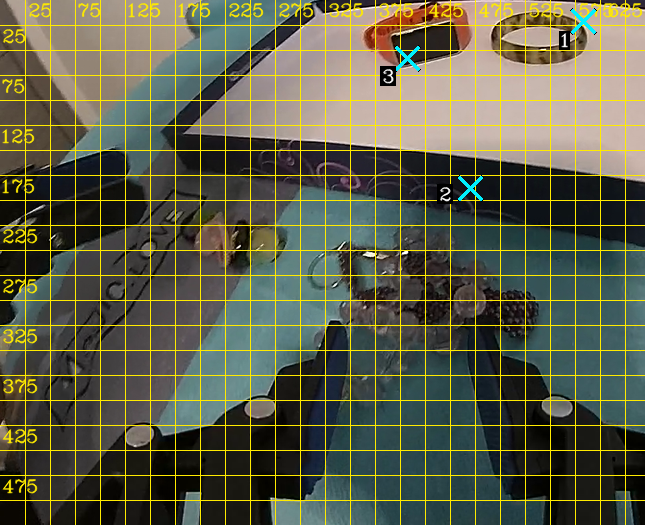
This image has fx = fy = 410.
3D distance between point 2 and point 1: 0.178 m
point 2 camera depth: 0.137 m
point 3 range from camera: 0.225 m
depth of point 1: 0.189 m
